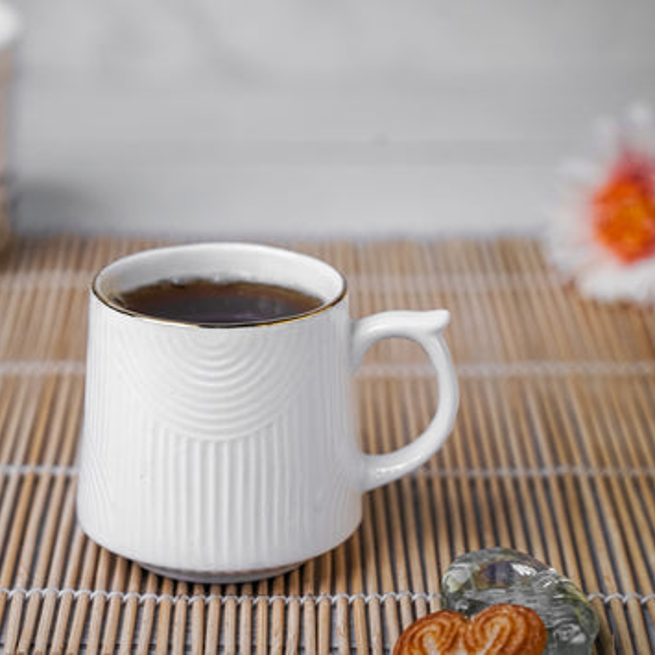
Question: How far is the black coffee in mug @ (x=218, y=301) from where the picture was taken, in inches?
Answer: The black coffee in mug @ (x=218, y=301) sits about 22.7 in away.

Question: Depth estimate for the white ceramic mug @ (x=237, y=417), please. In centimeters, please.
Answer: Depth: 54.2 cm.

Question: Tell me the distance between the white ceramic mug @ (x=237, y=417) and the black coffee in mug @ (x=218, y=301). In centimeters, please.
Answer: Estimated: 5.0 cm.

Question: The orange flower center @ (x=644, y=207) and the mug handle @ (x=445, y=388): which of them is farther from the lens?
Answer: The orange flower center is deeper.

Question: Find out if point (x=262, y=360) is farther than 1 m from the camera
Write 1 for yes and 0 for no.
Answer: 0

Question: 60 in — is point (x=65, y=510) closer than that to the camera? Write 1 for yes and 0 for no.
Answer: 1

